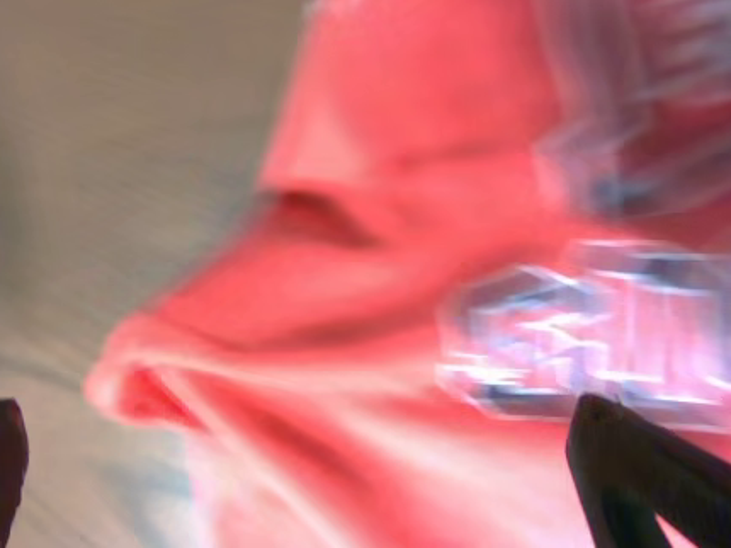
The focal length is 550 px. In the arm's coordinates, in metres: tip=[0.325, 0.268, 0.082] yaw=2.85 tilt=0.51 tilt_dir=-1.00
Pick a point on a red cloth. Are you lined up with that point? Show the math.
Red cloth: at (276, 359)
Spot straight below the gripper: (400, 323)
Error right in the picture ≈ -0.041 m
Error up in the picture ≈ -0.016 m
Picture right, in the arm's axes = (cos(yaw), sin(yaw)) = (cos(2.85), sin(2.85)) = (-0.958, 0.287)
Picture up, in the arm's axes = (-sin(yaw), cos(yaw)) = (-0.287, -0.958)
Move = error right × picture right + error up × picture up = -0.041 × (-0.958, 0.287) + (-0.016) × (-0.287, -0.958) = (0.044, 0.004) m
Goal = tip + move = (0.325, 0.268) + (0.044, 0.004) = (0.369, 0.272) m
Length of the move = √(0.044² + 0.004²) = 0.044 m
Lined up (within 0.02 m)? 0.044 ≥ 0.02, so no
